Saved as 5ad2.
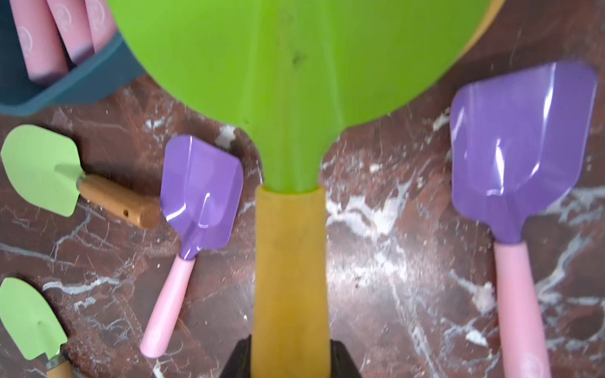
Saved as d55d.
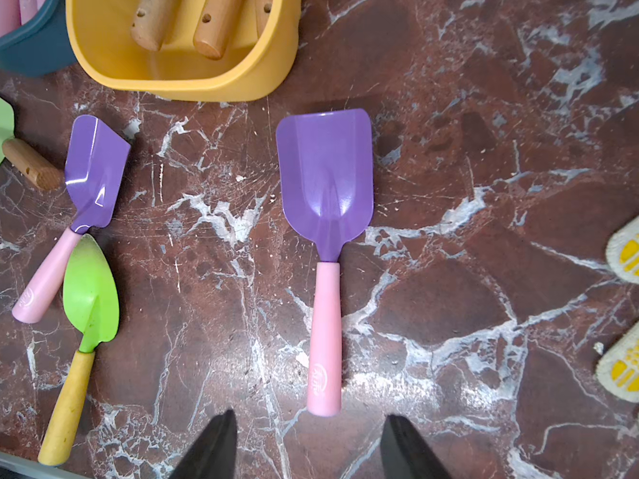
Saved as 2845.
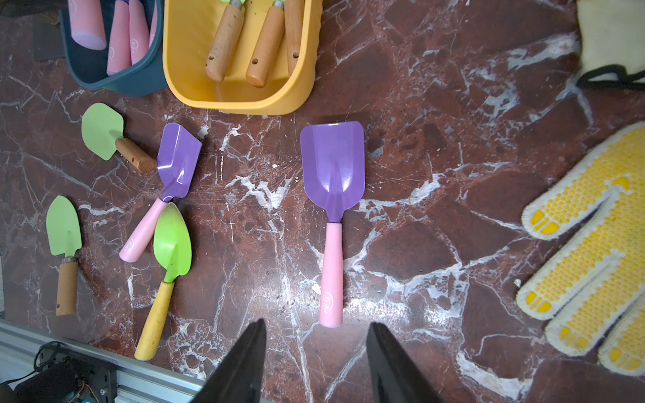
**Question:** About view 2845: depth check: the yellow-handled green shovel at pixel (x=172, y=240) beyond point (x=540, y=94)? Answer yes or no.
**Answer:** yes

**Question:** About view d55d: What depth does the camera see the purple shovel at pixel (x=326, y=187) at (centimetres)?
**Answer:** 24.1 centimeters

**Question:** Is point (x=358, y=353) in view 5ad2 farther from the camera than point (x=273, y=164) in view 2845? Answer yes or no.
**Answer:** no

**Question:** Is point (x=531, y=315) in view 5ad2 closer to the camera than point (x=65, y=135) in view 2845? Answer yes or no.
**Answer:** yes

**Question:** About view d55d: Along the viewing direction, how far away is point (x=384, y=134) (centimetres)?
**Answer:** 24.0 centimeters

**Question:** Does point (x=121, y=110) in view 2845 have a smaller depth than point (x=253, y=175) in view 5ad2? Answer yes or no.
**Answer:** no

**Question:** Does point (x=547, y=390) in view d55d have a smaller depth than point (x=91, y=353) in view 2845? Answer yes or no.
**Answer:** yes

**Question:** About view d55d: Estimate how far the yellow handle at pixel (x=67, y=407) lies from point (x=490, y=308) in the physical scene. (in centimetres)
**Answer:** 38.6 centimeters

